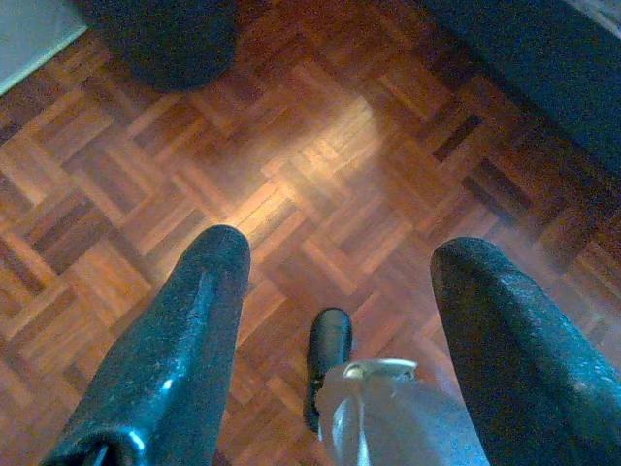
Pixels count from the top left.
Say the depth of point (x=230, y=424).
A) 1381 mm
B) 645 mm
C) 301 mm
B) 645 mm
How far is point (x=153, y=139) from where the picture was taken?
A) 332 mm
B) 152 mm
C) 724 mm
C) 724 mm
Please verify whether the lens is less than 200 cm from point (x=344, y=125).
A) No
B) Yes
B) Yes
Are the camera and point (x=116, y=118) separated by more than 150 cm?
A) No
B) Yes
A) No
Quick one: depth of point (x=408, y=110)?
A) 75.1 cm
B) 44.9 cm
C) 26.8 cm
A) 75.1 cm
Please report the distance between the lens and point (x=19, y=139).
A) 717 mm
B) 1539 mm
A) 717 mm
